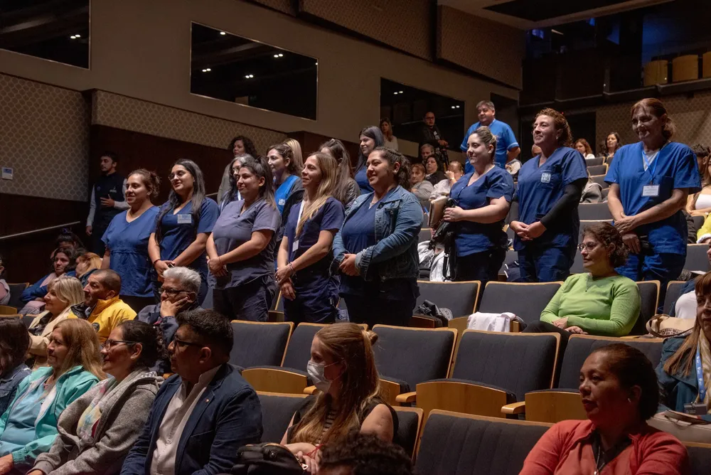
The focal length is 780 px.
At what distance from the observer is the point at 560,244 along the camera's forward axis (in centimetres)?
348

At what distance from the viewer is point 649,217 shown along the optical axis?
10.6 feet

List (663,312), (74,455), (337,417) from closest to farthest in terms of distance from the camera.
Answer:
(337,417), (74,455), (663,312)

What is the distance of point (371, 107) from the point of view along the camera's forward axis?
940cm

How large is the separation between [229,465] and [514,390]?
102 centimetres

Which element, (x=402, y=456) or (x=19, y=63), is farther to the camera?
(x=19, y=63)

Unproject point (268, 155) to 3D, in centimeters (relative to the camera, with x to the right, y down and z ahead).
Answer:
(-51, -48, 455)

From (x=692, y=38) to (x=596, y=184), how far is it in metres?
5.61

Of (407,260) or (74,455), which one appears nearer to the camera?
(74,455)

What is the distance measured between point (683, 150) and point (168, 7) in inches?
220

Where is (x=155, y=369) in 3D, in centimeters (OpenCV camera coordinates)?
(-71, 46, 274)

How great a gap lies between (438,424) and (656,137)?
1973 mm

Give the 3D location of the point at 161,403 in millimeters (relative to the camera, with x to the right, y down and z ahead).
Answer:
(-575, 491, 2299)

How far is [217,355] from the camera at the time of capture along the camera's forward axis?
7.43ft

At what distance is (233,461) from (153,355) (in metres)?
0.70

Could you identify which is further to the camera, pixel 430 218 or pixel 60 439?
pixel 430 218

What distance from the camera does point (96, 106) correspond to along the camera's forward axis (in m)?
6.85

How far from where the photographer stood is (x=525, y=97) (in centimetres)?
1130

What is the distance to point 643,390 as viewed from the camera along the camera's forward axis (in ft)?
5.62

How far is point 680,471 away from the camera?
62.3 inches

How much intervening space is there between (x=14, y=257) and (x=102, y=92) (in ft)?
5.30

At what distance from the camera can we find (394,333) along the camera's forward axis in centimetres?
293

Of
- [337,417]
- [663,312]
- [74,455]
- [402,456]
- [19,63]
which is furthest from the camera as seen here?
[19,63]
